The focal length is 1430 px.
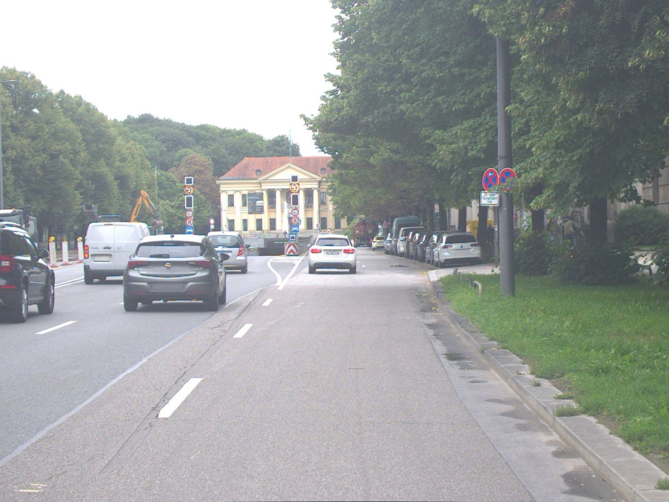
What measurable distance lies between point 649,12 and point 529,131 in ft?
28.2

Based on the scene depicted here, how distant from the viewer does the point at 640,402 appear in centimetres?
1093

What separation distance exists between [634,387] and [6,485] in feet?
18.5

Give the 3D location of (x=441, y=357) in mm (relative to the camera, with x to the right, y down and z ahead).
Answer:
(1317, 1291, 17576)

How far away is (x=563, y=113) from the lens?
20204mm

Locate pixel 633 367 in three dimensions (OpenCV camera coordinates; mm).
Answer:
(2774, 1072, 13288)

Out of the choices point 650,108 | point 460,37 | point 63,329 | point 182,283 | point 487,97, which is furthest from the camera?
point 460,37

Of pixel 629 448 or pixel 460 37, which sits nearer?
pixel 629 448

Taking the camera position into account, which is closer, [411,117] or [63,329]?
[63,329]

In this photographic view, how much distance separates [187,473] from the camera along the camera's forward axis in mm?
9045

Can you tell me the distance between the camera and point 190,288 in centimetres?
2617

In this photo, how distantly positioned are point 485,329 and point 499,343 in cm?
246

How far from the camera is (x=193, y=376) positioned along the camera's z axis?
1512 cm

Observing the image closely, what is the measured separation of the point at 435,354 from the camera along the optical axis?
58.3ft

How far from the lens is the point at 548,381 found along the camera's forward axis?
1335cm

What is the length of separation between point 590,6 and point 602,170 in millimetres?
4410

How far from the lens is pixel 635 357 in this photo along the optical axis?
45.8 ft

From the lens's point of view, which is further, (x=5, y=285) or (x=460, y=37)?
(x=460, y=37)

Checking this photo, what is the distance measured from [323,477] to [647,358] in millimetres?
5707

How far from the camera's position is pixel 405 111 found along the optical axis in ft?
106

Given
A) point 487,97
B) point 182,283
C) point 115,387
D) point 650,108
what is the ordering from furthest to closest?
point 487,97 > point 182,283 > point 650,108 > point 115,387

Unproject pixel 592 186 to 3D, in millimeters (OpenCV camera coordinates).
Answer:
(3514, -877, 19505)

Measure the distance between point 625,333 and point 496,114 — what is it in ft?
38.9
